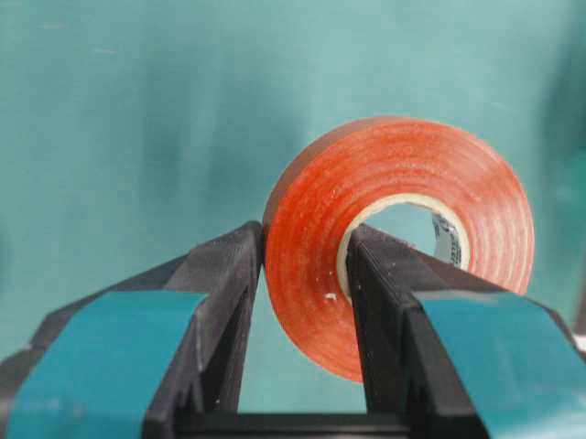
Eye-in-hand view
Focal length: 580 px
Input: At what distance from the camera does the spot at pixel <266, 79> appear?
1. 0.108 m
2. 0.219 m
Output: 2
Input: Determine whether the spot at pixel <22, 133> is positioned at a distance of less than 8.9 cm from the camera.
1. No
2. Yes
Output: 1
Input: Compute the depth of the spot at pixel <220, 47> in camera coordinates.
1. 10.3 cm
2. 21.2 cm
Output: 2
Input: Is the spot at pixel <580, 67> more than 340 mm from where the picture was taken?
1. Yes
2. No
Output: 2
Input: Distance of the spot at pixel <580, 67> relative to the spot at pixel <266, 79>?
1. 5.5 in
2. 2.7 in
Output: 1
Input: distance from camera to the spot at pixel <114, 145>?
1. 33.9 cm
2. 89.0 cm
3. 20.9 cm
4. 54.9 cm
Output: 3
